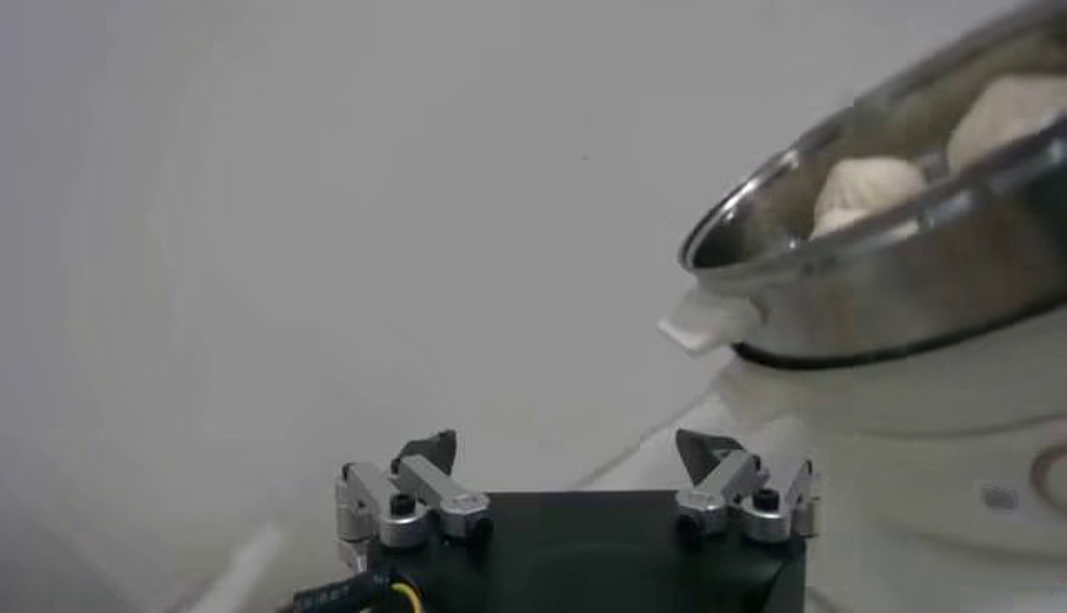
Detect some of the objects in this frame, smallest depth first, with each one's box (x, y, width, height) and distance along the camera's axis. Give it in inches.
metal steamer pot: [660, 0, 407, 370]; 8.7 in
white steamed bun: [945, 75, 122, 97]; 13.4 in
white steamed bun: [812, 157, 113, 81]; 15.3 in

